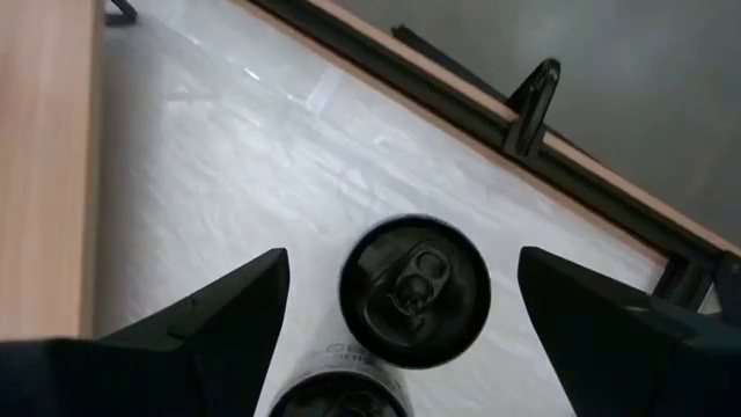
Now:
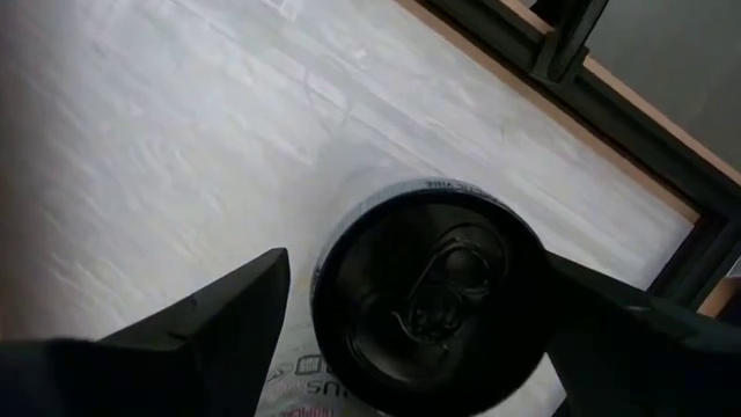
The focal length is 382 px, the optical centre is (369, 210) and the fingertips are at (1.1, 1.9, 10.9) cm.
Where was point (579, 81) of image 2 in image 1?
[542, 154]
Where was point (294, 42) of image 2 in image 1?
[323, 135]
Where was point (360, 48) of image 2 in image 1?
[373, 137]
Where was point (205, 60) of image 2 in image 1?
[256, 150]
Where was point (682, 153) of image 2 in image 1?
[633, 205]
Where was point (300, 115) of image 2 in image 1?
[327, 188]
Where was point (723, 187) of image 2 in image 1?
[681, 235]
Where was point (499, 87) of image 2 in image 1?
[483, 162]
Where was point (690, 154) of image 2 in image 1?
[640, 205]
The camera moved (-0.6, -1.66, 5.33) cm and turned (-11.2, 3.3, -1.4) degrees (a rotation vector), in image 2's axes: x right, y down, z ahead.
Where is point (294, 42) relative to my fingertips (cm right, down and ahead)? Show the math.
Same point in image 1: (323, 135)
Lens distortion: small
With the camera's turn undone = (323, 135) rotated by (11.2, -3.3, 1.4) degrees = (300, 51)
Parallax in y = 51 - 42 = 9 px, too small to triangulate
Depth by eye: about 21.5 cm
Right of the camera = (x - centre x) * depth / focal length = (294 - 369) * 21.5 / 382 = -4.2 cm
Down from the camera = (y - centre y) * depth / focal length = (42 - 210) * 21.5 / 382 = -9.5 cm
Offset = (right, down, depth) - fingertips = (-4.2, -9.5, 21.5) - (1.1, 1.9, 10.9) = (-5.3, -11.4, 10.6) cm
Between the fingers? no
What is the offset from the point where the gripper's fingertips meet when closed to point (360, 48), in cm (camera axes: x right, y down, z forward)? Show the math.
Same point in image 1: (373, 137)
Lens distortion: small
With the camera's turn undone = (373, 137) rotated by (11.2, -3.3, 1.4) degrees = (353, 55)
Parallax in x = 353 - 360 = -7 px, too small to triangulate
Depth by eye: about 21.7 cm
Right of the camera = (x - centre x) * depth / focal length = (360 - 369) * 21.7 / 382 = -0.5 cm
Down from the camera = (y - centre y) * depth / focal length = (48 - 210) * 21.7 / 382 = -9.2 cm
Offset = (right, down, depth) - fingertips = (-0.5, -9.2, 21.7) - (1.1, 1.9, 10.9) = (-1.6, -11.1, 10.8) cm
Between the fingers? no
